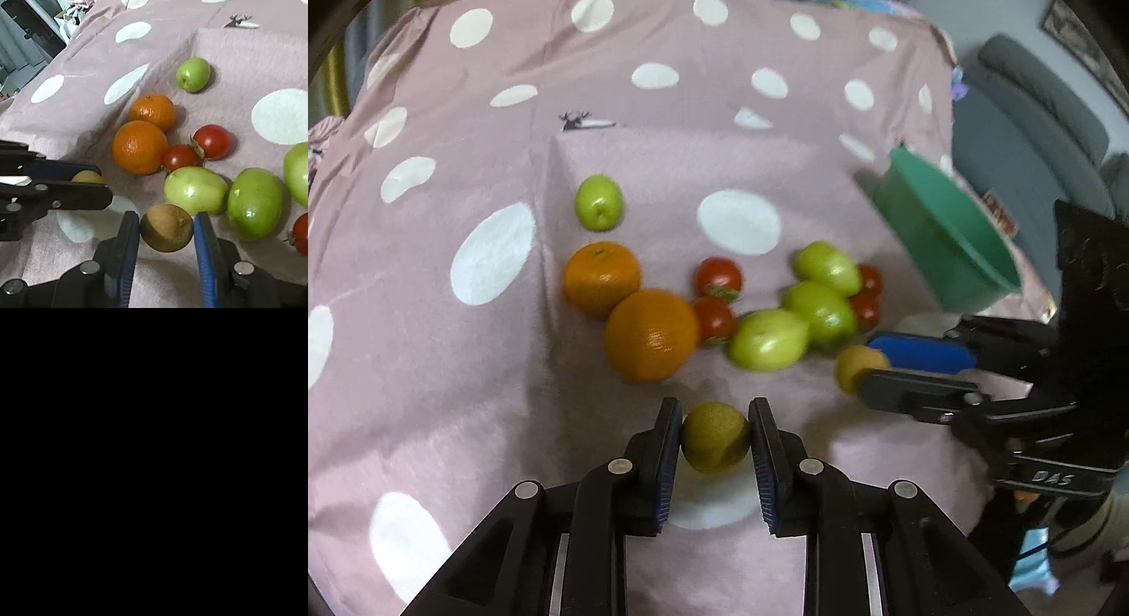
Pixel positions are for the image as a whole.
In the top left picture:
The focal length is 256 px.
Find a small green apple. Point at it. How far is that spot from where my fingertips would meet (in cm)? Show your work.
Where the fingertips would meet: at (170, 225), depth ~ 12.9 cm
Small green apple: at (192, 74), depth ~ 25.8 cm
Ahead = object depth - fingertip depth = 25.8 - 12.9 = 12.9 cm
Right of the fingertips ~ 2.4 cm
Down from the fingertips ~ -12.1 cm
Distance = sqrt(ahead**2 + right**2 + down**2) = sqrt(12.9**2 + 2.4**2 + (-12.1)**2) = 17.8 cm
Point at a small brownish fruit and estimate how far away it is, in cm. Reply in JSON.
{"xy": [166, 227], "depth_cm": 11.5}
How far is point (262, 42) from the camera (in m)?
0.257
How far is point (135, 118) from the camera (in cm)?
23.7
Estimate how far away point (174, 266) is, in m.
0.158
